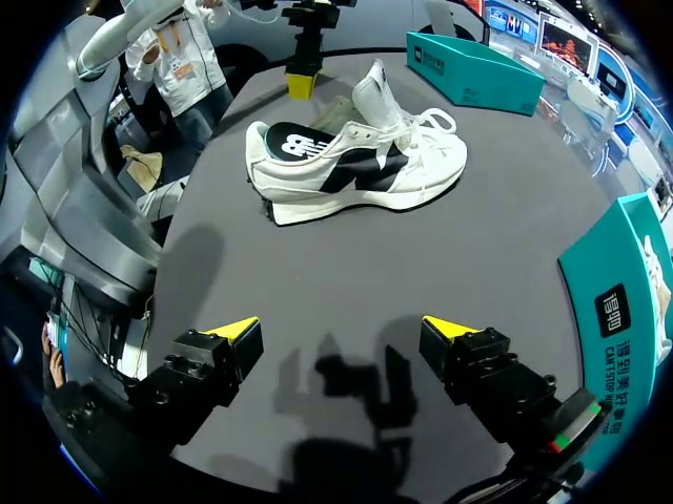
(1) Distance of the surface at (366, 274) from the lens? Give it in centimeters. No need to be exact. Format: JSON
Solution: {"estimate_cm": 24}
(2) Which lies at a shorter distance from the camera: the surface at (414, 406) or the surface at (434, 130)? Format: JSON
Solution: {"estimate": "surface at (414, 406)"}
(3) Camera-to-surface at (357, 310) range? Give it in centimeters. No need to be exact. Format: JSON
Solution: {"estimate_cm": 22}
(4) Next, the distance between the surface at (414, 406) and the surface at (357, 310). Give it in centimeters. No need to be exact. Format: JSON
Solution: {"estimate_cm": 12}
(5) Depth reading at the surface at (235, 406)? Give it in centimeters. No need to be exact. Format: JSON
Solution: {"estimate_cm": 17}
